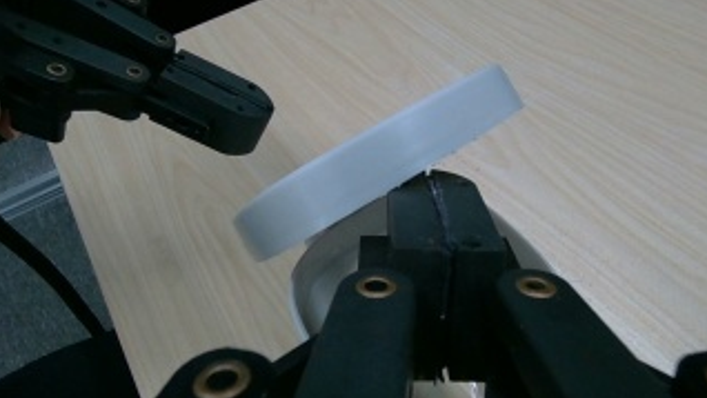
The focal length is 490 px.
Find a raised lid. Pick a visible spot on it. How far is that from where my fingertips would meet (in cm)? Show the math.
Where the fingertips would meet: at (424, 207), depth ≈ 11.2 cm
Raised lid: at (383, 158), depth ≈ 9.4 cm
Forward = object depth − fingertip depth = 9.4 − 11.2 = -1.8 cm
Right of the fingertips ≈ -0.9 cm
Down from the fingertips ≈ -1.1 cm
Total distance = √(forward² + right² + down²) = √((-1.8)² + (-0.9)² + (-1.1)²) = 2.3 cm
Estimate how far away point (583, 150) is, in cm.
31.2
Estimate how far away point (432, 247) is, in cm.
8.1
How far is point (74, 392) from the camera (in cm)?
31.3
